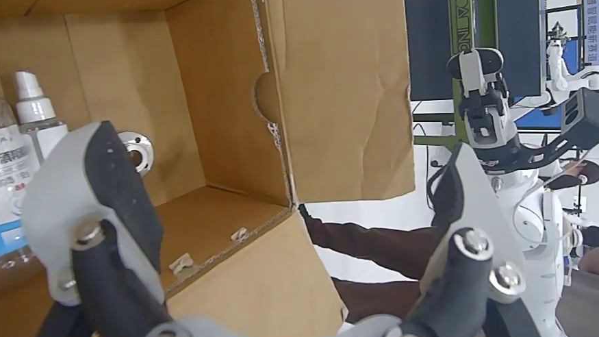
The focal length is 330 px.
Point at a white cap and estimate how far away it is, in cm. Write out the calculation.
Pixel: (33, 108)
Opposite edges: (26, 71), (38, 120)
Apparent size = √((38 - 26)² + (120 - 71)²) = 50 px
Real size ≈ 4.4 cm
Depth = focal length · real size / apparent size = 330 · 4.4 / 50 = 29.0 cm
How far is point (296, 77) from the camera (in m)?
0.313
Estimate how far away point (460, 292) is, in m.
0.070
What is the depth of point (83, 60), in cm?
32.4
